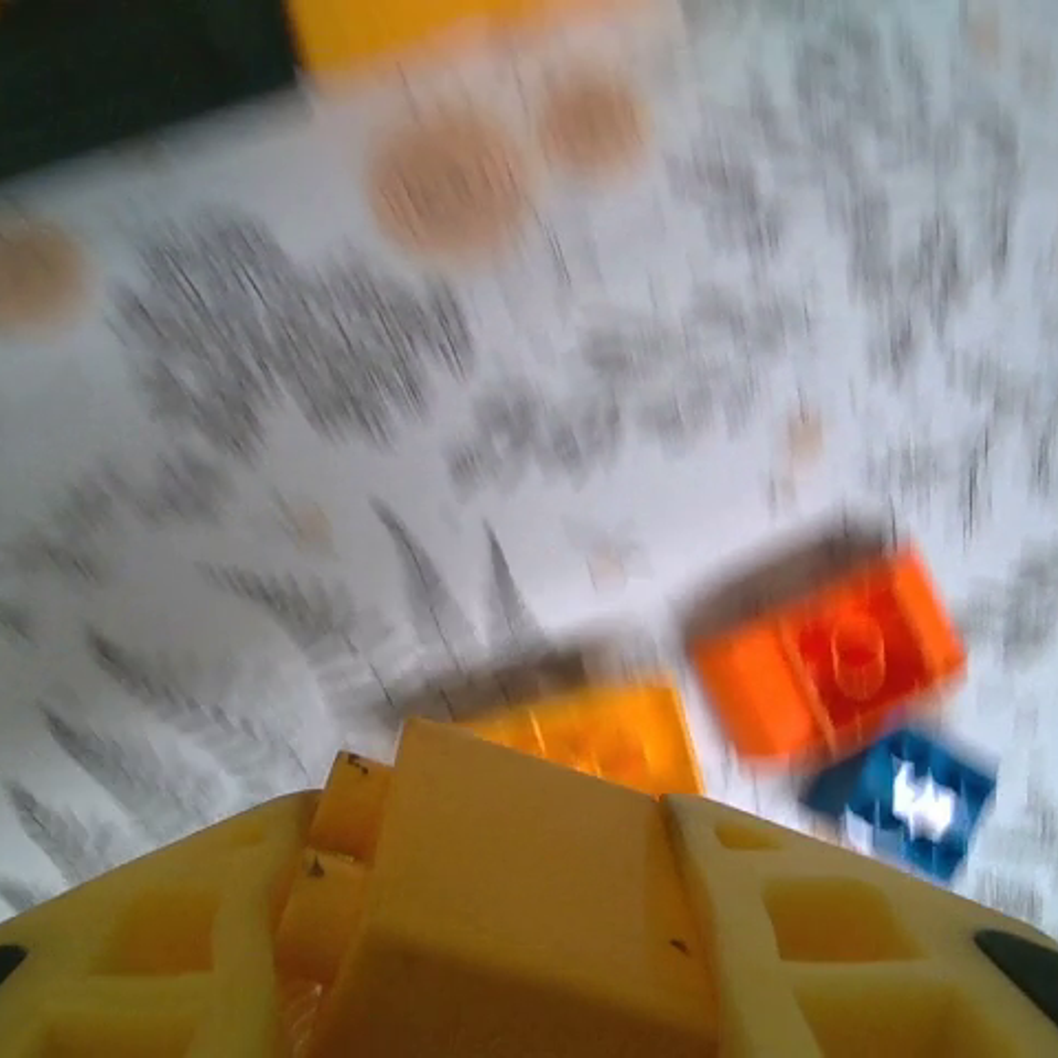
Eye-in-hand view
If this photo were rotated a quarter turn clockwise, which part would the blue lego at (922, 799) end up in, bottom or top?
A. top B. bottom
B. bottom
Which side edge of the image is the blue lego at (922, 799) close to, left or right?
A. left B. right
B. right
